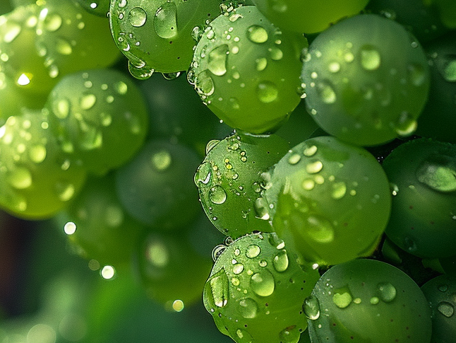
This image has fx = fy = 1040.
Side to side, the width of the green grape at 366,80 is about 0.7 in.
